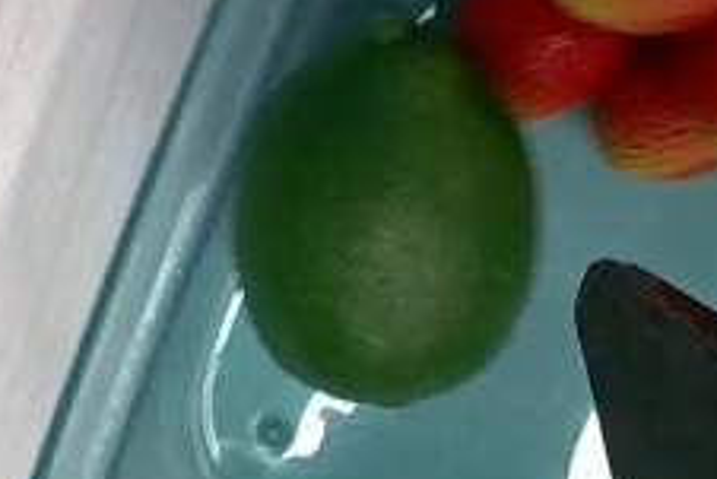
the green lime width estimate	2.5 in
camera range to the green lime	9.8 in
